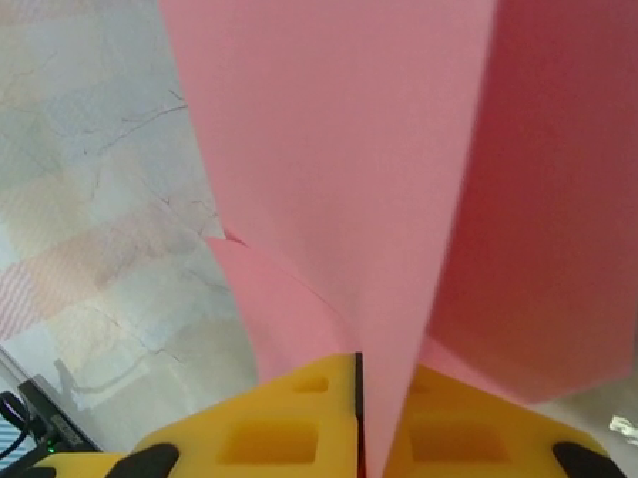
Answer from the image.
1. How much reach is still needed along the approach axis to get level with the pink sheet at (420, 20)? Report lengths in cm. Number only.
1.2
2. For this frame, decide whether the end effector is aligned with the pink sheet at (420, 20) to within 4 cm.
No
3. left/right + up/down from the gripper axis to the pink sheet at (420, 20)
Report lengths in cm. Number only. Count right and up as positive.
0.8, 5.7
